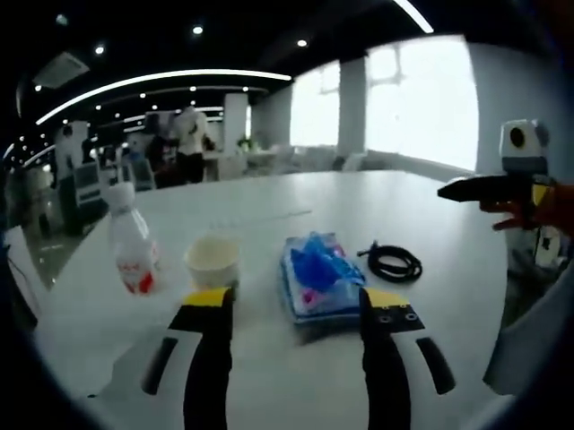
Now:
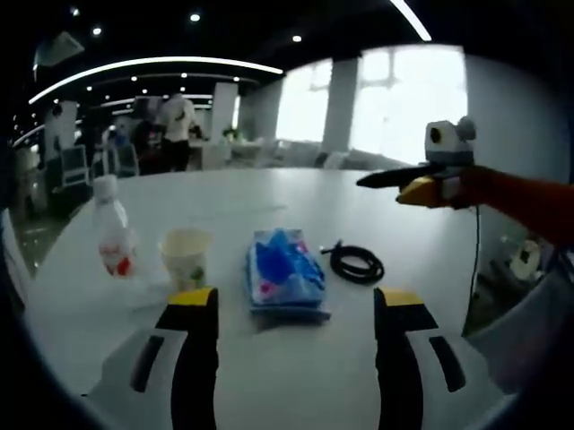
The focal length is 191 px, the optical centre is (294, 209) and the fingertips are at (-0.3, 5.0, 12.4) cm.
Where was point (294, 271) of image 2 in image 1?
[339, 276]
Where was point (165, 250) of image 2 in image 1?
[192, 263]
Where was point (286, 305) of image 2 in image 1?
[333, 314]
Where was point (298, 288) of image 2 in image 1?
[344, 294]
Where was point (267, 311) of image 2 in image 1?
[313, 322]
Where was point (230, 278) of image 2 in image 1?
[265, 289]
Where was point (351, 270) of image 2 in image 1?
[389, 270]
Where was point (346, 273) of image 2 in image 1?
[385, 273]
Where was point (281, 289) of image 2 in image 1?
[325, 297]
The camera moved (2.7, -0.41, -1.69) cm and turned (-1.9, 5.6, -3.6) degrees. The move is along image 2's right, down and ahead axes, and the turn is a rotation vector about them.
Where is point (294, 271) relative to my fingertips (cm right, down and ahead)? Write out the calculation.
In image 1: (339, 276)
Lens distortion: too large to triangulate
Depth ~ 22.7 cm
Right of the camera ~ 0.0 cm
Down from the camera ~ 7.6 cm
Offset = (right, down, depth) - fingertips = (0.0, 7.6, 22.7) - (-0.3, 5.0, 12.4) = (0.3, 2.6, 10.3) cm
Between the fingers? no
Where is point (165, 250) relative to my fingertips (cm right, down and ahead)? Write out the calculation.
In image 1: (192, 263)
Lens distortion: too large to triangulate
Depth ~ 20.2 cm
Right of the camera ~ -16.8 cm
Down from the camera ~ 5.3 cm
Offset = (right, down, depth) - fingertips = (-16.8, 5.3, 20.2) - (-0.3, 5.0, 12.4) = (-16.5, 0.3, 7.8) cm
Between the fingers? no
